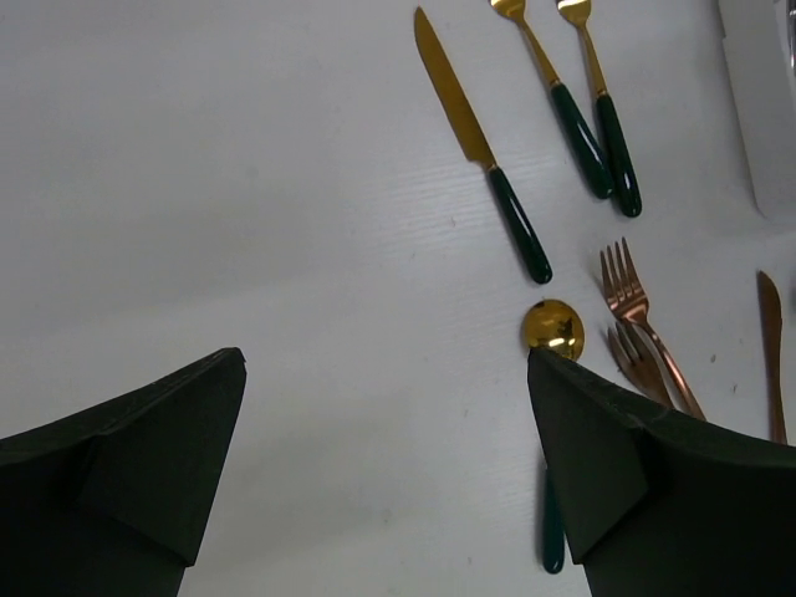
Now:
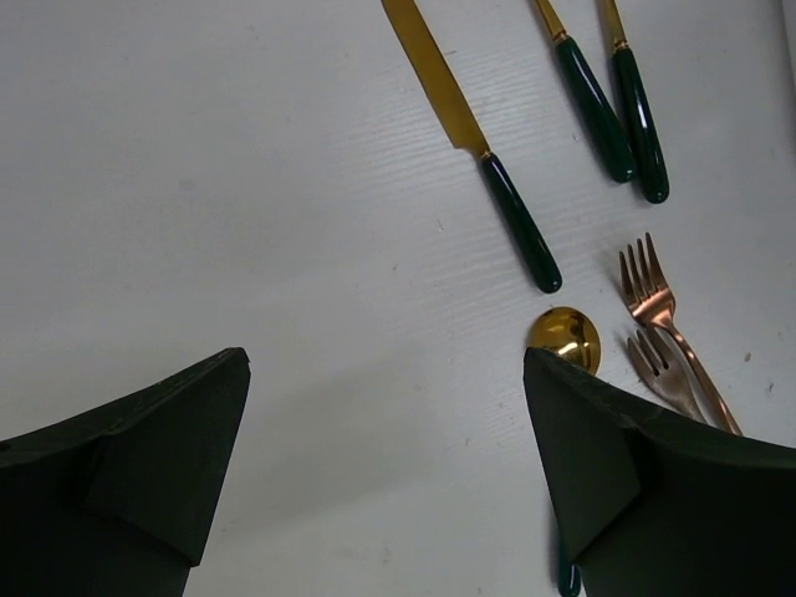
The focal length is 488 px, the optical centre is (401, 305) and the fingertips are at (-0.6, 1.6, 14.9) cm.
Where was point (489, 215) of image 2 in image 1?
[494, 217]
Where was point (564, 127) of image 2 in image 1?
[556, 152]
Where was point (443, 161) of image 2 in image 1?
[458, 170]
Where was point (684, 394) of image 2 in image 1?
[659, 388]
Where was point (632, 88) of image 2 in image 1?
[611, 126]
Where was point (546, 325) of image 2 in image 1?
[540, 318]
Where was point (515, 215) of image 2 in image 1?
[515, 218]
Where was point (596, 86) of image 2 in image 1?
[582, 121]
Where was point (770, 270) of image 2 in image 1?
[729, 283]
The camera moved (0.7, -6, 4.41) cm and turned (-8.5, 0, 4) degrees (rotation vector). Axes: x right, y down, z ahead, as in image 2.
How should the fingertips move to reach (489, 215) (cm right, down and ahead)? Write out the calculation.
Match in image 1: (494, 217)
Lens distortion: small
Corrected for the turn = (494, 217) rotated by (8.5, 0, -4) degrees = (489, 133)
Disparity in y = 133 - 215 = -82 px
Pixels from centre = 133 - 305 = -172 px
Depth = (focal length * move down - pixels from centre * move ahead) / disparity = (488 * (-6) - (-172) * 4.41) / (-82) = (-2928 - (-758.52)) / (-82) = -2169.48 / (-82) = 26.5 cm
Right of the camera = (x - centre x) * depth / focal length = (489 - 401) * 26.5 / 488 = 4.8 cm
Down from the camera = (y - centre y) * depth / focal length = (215 - 305) * 26.5 / 488 = -4.9 cm
Offset = (right, down, depth) - fingertips = (4.8, -4.9, 26.5) - (-0.6, 1.6, 14.9) = (5.4, -6.5, 11.6) cm
Is that point where the fingertips would close? no
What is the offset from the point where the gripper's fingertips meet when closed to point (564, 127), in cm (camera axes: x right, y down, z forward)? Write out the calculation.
Match in image 1: (556, 152)
Lens distortion: small
Corrected for the turn = (556, 152) rotated by (8.5, 0, -4) degrees = (551, 57)
Disparity in y = 57 - 127 = -70 px
Pixels from centre = 57 - 305 = -248 px
Depth = (focal length * move down - pixels from centre * move ahead) / disparity = (488 * (-6) - (-248) * 4.41) / (-70) = (-2928 - (-1093.68)) / (-70) = -1834.32 / (-70) = 26.2 cm
Right of the camera = (x - centre x) * depth / focal length = (564 - 401) * 26.2 / 488 = 8.8 cm
Down from the camera = (y - centre y) * depth / focal length = (127 - 305) * 26.2 / 488 = -9.6 cm
Offset = (right, down, depth) - fingertips = (8.8, -9.6, 26.2) - (-0.6, 1.6, 14.9) = (9.4, -11.2, 11.3) cm
Is that point where the fingertips would close? no
